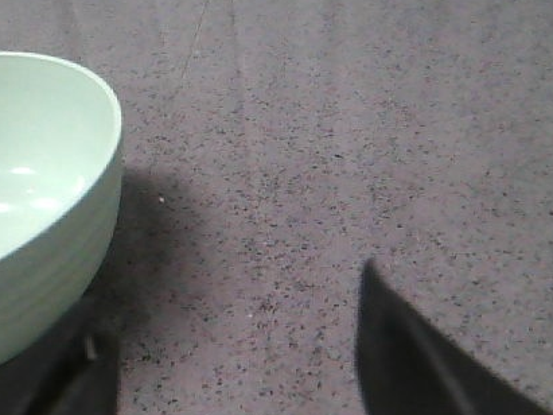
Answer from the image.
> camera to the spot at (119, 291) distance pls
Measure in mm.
approximately 348 mm
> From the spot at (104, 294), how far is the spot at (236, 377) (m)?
approximately 0.089 m
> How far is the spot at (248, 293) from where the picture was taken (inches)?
approximately 13.5 in
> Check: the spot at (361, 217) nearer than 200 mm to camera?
no
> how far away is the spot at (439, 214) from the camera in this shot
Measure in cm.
approximately 38.5 cm
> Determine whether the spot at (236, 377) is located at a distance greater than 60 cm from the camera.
no
